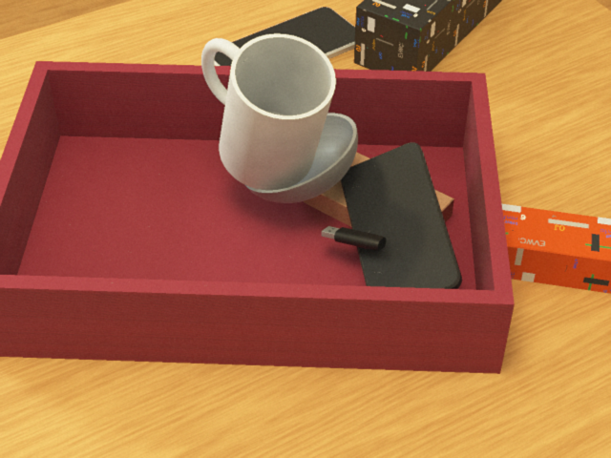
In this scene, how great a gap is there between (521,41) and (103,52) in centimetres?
41.0

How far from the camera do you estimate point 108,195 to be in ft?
3.044

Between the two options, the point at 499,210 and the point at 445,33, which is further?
the point at 445,33

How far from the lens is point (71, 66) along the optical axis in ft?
3.070

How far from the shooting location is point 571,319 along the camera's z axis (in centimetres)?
83.5

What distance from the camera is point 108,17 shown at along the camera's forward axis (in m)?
1.121

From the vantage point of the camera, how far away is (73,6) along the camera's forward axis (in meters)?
2.838

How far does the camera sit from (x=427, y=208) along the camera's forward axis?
851 millimetres

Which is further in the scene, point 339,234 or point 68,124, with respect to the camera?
point 68,124

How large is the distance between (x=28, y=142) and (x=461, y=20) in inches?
17.20

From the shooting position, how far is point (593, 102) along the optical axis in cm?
102.4

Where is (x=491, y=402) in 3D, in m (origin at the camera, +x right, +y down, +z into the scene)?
(0.131, 0.122, 0.780)

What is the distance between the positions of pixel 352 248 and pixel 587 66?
341 millimetres

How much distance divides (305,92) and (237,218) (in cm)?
12.0

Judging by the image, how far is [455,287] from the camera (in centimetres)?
80.7

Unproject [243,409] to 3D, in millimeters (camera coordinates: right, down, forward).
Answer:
(-43, 126, 775)

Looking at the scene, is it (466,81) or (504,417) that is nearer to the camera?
(504,417)
